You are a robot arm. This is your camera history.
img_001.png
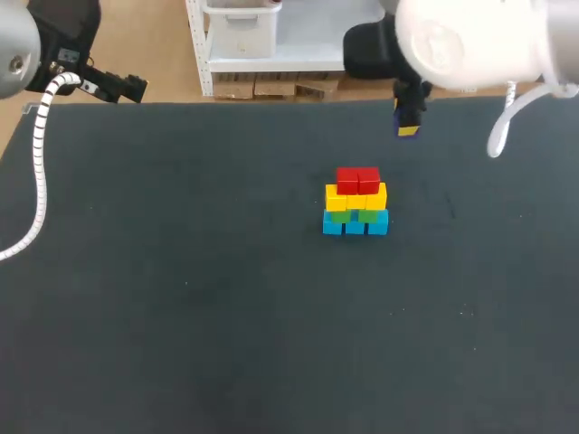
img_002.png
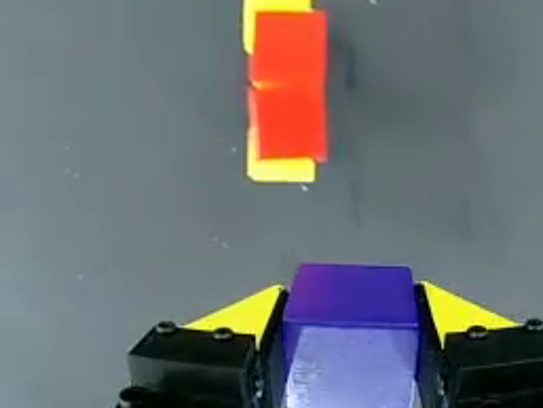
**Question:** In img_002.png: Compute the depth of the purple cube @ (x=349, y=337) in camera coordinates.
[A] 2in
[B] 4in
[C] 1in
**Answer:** B

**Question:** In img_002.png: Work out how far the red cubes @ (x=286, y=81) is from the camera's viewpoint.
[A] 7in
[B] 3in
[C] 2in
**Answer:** A

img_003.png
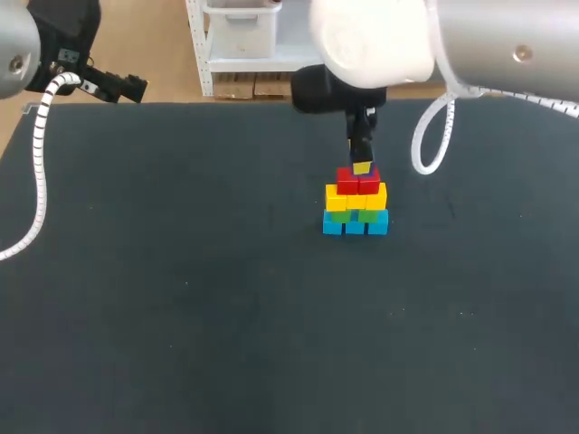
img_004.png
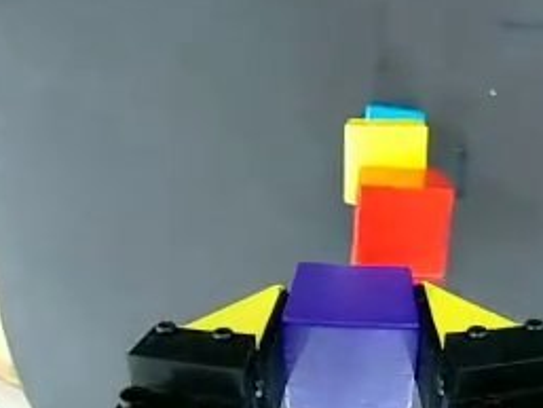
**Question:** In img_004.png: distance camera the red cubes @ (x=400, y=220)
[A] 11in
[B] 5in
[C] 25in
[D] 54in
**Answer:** B

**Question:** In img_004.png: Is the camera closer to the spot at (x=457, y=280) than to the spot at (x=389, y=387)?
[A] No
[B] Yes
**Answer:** A

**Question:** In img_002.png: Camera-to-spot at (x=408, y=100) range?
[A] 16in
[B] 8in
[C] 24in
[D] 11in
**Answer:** D

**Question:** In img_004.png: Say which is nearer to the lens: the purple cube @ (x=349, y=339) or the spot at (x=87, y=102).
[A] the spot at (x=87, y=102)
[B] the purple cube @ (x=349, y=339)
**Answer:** B

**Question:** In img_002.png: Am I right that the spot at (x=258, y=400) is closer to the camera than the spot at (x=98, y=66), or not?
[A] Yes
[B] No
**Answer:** A

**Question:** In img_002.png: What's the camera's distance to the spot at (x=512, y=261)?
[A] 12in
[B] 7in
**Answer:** A

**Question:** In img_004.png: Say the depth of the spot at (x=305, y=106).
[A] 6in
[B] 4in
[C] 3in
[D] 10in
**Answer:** D

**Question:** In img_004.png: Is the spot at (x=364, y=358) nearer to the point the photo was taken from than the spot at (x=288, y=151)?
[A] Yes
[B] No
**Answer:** A

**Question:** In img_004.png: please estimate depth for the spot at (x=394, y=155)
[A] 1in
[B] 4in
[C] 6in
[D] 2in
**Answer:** C

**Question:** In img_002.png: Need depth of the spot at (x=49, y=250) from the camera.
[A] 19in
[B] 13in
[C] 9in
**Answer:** B

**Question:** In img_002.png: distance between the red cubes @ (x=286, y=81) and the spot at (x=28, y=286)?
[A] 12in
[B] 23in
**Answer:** A

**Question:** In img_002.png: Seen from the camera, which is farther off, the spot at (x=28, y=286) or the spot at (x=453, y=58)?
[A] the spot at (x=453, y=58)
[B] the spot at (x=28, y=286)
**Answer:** B

